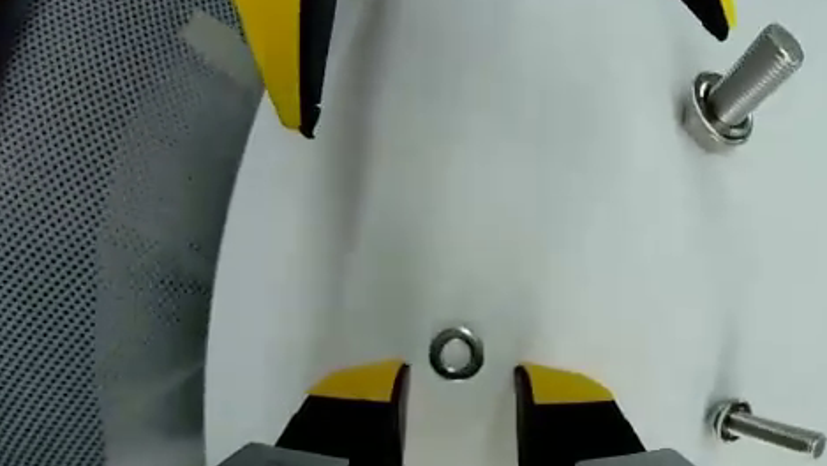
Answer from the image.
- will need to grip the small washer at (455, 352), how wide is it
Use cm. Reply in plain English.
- The span of the small washer at (455, 352) from edge to edge is 1.9 centimetres.
